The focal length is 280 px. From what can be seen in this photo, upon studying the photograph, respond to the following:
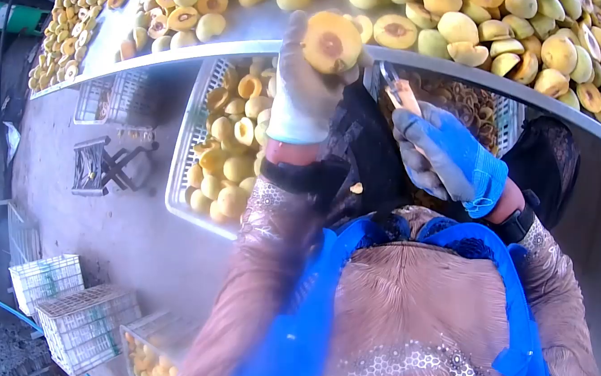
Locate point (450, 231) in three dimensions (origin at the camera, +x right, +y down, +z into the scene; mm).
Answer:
(155, 42, 254)

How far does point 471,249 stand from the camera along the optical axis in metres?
0.25

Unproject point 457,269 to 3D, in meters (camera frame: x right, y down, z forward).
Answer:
(0.153, 0.076, 0.229)

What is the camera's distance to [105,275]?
131.4cm

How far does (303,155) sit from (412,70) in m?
0.52

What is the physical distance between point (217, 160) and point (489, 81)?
0.58 m

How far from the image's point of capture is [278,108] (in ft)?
0.95

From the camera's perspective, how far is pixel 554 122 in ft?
1.01

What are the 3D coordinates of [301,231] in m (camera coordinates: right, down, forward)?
(0.001, 0.055, 0.346)

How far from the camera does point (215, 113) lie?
710mm

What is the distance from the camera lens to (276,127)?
0.975ft

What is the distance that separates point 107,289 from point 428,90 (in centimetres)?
171.9

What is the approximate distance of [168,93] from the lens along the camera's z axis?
3.354 ft

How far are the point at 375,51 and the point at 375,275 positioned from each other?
31.8cm

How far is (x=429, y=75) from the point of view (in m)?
0.63

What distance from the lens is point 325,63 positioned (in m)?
0.27
